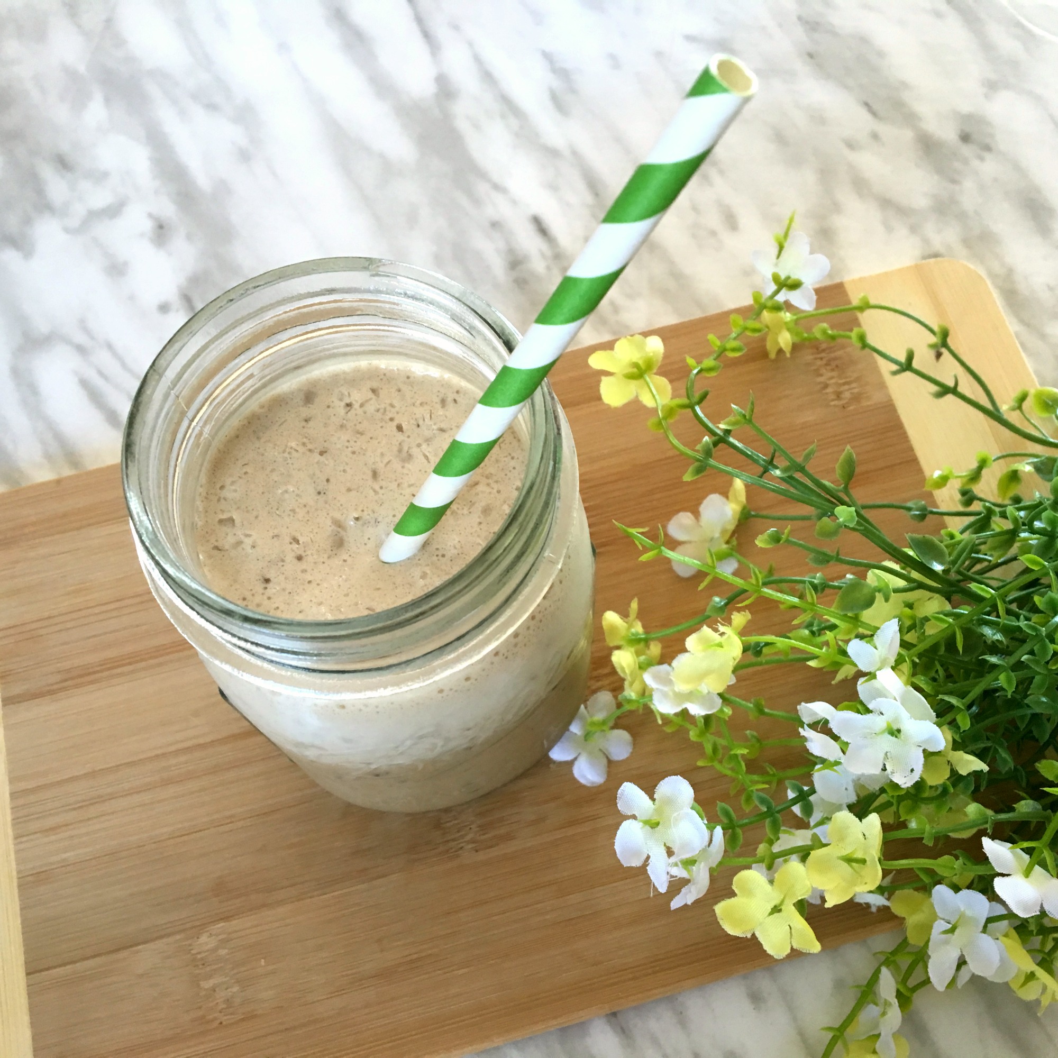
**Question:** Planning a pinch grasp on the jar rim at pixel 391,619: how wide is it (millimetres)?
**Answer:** 83

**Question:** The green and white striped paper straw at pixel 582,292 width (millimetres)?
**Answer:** 7

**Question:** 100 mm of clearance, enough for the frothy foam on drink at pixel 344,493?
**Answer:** yep

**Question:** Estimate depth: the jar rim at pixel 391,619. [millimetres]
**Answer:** 338

